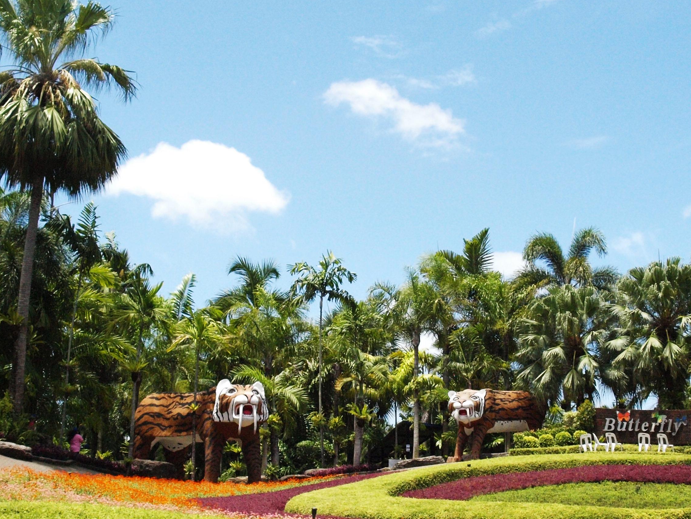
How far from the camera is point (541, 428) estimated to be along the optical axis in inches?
1190

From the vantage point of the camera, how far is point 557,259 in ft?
138

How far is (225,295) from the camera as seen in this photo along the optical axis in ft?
133

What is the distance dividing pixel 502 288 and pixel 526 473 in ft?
53.7

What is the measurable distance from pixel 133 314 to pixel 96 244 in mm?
3051

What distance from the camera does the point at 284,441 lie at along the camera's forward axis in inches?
1620

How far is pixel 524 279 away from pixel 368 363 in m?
11.5

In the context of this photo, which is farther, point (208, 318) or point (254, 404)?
point (208, 318)

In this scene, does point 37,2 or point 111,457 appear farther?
point 111,457

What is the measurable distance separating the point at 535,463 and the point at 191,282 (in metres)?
19.5

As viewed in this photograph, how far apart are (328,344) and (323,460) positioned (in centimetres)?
718

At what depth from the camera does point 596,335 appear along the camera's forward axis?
118 ft

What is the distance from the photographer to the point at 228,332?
112 ft

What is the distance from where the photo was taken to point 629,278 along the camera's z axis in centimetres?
3858

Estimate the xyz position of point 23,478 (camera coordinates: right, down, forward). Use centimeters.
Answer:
(-716, 488, 1911)

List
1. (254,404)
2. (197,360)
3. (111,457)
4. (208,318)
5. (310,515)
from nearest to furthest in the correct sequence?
1. (310,515)
2. (254,404)
3. (197,360)
4. (208,318)
5. (111,457)

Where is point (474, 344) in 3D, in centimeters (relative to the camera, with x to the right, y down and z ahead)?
(570, 378, 3668)

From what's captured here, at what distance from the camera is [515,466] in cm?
2337

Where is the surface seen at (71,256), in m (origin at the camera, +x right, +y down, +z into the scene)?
(-10.75, -0.09, 34.09)

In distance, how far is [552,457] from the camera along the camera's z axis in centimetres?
2370

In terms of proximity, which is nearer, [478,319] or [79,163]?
[79,163]

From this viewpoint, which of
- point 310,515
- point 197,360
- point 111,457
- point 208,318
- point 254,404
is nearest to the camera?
point 310,515

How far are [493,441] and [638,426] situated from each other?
10.2m
